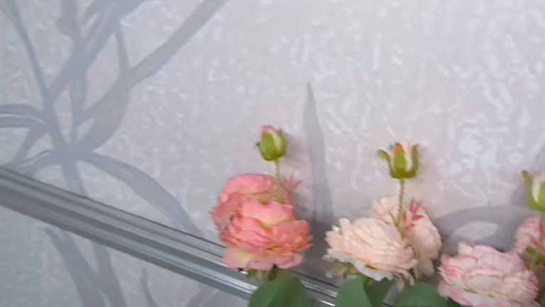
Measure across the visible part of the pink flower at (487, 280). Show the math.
True size: about 7.3 cm
Edges: (440, 267), (536, 294)
Size in the image = sqrt((536 - 440)^2 + (294 - 267)^2) = 100 px
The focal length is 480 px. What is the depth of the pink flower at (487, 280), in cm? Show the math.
Distance = focal length * true size / size in the image = 480 * 7.3 / 100 = 35.0 cm
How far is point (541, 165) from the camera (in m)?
0.446
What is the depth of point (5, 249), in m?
0.682
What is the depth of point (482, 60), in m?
0.449
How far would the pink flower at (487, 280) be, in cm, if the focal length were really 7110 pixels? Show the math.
Distance = focal length * true size / size in the image = 7110 * 7.3 / 100 = 519.0 cm
